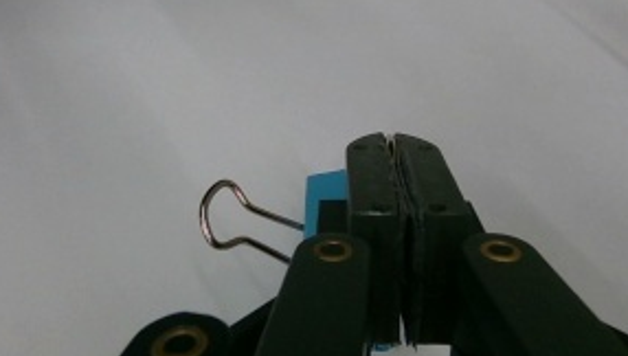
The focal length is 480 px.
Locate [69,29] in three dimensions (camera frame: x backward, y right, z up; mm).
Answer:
(-196, -99, 60)

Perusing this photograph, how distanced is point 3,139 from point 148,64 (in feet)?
0.184

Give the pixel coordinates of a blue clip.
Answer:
(323, 196)

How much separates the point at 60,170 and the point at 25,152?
16 millimetres

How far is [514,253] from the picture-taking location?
0.069 m

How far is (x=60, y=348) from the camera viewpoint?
145mm

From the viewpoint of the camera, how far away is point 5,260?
0.157 metres

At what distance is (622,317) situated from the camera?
0.136 metres

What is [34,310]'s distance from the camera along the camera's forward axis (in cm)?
15.0

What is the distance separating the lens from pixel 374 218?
80 millimetres

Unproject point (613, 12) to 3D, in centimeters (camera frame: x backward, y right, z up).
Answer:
(-18.2, 12.3, 6.8)

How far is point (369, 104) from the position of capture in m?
0.172

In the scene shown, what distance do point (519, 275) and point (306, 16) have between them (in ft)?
0.504

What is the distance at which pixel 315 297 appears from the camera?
62 mm

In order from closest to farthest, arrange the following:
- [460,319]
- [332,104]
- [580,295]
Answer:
1. [460,319]
2. [580,295]
3. [332,104]

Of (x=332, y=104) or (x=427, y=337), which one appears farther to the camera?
(x=332, y=104)

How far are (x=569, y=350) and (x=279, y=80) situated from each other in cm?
14.6

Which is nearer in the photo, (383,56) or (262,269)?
(262,269)
